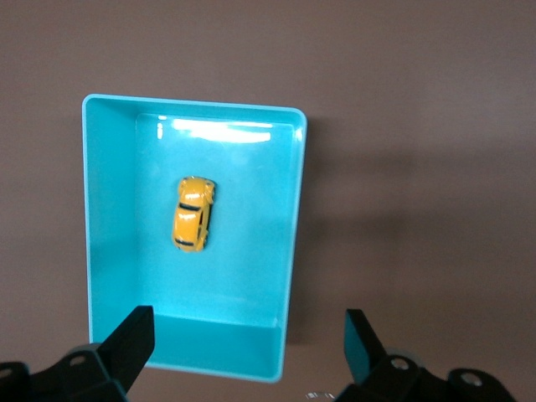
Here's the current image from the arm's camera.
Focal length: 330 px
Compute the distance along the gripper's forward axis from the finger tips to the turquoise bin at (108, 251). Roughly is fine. Around 24 centimetres forward.
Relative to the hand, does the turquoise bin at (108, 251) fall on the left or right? Left for the turquoise bin at (108, 251).
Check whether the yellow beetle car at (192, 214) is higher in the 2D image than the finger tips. Yes.
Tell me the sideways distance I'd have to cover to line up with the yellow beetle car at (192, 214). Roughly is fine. About 9 centimetres to the left, I think.
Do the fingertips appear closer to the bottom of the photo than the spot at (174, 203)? Yes.
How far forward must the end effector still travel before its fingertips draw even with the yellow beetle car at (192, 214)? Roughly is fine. Still 27 centimetres.
